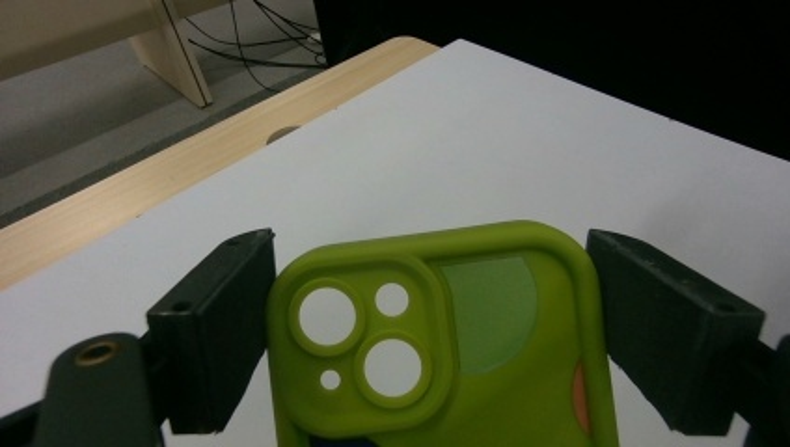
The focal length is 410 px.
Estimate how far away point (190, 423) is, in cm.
6.7
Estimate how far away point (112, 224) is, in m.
0.34
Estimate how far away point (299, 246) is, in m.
0.30
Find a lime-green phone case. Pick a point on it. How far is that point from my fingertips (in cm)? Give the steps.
Where the fingertips would meet: at (428, 250), depth ≈ 11.4 cm
Lime-green phone case: at (436, 349), depth ≈ 8.3 cm
Ahead = object depth − fingertip depth = 8.3 − 11.4 = -3.1 cm
Right of the fingertips ≈ -0.1 cm
Down from the fingertips ≈ 1.8 cm
Distance = √(ahead² + right² + down²) = √((-3.1)² + (-0.1)² + 1.8²) = 3.6 cm
